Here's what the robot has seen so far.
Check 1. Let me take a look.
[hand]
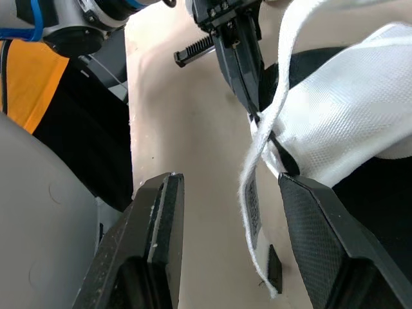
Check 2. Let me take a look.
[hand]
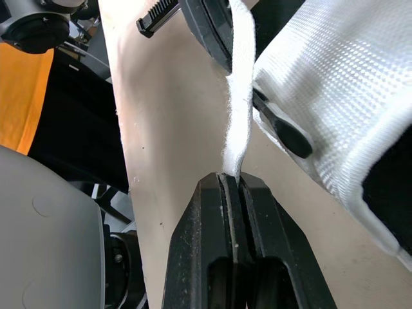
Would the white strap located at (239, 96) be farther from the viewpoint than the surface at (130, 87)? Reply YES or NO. NO
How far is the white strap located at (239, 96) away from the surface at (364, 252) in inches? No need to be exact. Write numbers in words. three inches
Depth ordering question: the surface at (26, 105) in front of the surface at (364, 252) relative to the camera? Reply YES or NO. NO
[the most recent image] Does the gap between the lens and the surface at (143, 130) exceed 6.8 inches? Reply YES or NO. YES
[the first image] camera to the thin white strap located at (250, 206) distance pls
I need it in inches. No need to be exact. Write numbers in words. four inches
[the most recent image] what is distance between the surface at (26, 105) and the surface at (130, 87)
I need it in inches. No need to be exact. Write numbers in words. thirteen inches
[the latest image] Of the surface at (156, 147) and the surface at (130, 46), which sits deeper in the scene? the surface at (130, 46)
